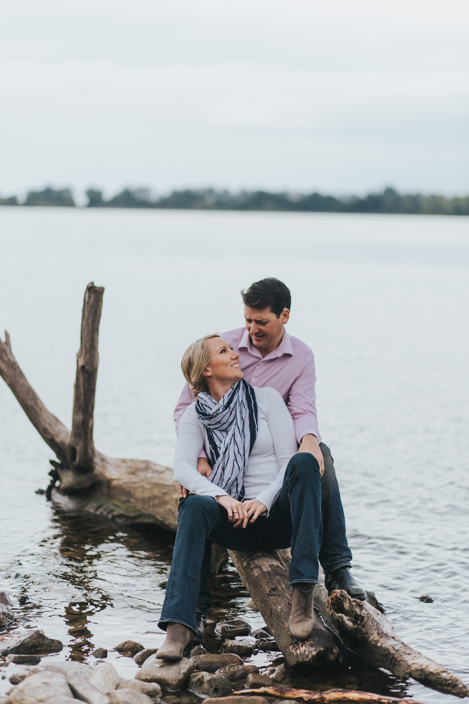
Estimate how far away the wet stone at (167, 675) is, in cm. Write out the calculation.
Opposite edges: (136, 673), (188, 679)
Physical span: about 27.8 cm
Span in the image = sqrt((188 - 136)^2 + (679 - 673)^2) = 52 px
Focal length: about 810 px
Distance from the camera = focal length * physical span / span in the image = 810 * 27.8 / 52 = 433.0 cm
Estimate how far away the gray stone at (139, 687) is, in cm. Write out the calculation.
Opposite edges: (120, 681), (161, 692)
Physical span: about 21.8 cm
Span in the image = sqrt((161 - 120)^2 + (692 - 681)^2) = 42 px
Distance from the camera = focal length * physical span / span in the image = 810 * 21.8 / 42 = 420.4 cm
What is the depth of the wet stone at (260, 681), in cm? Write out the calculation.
Opposite edges: (244, 683), (273, 683)
Physical span: about 15.4 cm
Span in the image = 273 - 244 = 29 px
Distance from the camera = focal length * physical span / span in the image = 810 * 15.4 / 29 = 430.1 cm
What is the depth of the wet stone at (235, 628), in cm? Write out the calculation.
Opposite edges: (215, 632), (250, 625)
Physical span: about 23.4 cm
Span in the image = sqrt((250 - 215)^2 + (632 - 625)^2) = 36 px
Distance from the camera = focal length * physical span / span in the image = 810 * 23.4 / 36 = 526.5 cm
